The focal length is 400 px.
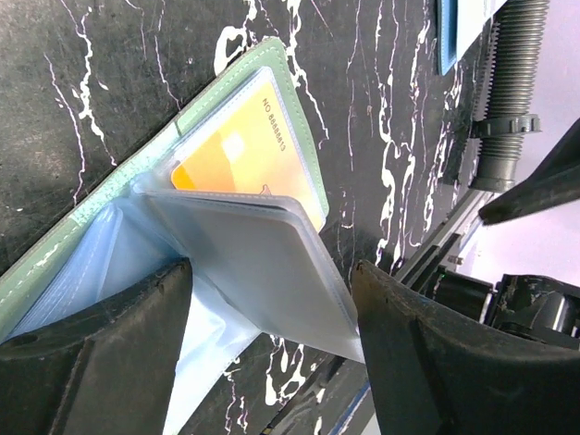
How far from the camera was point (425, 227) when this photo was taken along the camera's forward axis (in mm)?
415

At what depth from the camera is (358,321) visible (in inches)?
5.38

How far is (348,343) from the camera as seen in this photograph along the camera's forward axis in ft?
0.479

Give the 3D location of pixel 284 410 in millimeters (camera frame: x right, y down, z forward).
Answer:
(-4, 125, 257)

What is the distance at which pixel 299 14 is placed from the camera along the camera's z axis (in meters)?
0.174

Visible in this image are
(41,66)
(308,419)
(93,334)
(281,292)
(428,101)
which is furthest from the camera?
(428,101)

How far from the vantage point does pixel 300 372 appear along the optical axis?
0.257 m

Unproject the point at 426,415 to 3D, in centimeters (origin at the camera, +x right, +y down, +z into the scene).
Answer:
(2.7, 3.8, 7.8)

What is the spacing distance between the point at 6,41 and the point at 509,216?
14.0 cm

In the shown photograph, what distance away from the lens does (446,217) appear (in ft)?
1.576

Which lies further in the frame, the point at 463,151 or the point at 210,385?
the point at 463,151

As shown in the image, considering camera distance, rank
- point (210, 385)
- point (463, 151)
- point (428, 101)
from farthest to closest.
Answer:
point (463, 151) → point (428, 101) → point (210, 385)

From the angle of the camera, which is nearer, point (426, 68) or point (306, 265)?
point (306, 265)

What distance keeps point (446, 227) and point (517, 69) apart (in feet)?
0.620

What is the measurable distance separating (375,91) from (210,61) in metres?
0.138

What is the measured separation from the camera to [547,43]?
1.816 feet

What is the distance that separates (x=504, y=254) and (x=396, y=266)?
43.8 centimetres

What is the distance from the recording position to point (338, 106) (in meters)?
0.218

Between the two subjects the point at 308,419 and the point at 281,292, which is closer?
the point at 281,292

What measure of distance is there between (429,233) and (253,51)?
0.334m

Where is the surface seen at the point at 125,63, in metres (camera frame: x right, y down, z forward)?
(-0.048, -0.045, 0.115)

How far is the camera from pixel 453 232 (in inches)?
20.67

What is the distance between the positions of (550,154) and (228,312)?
0.135 meters
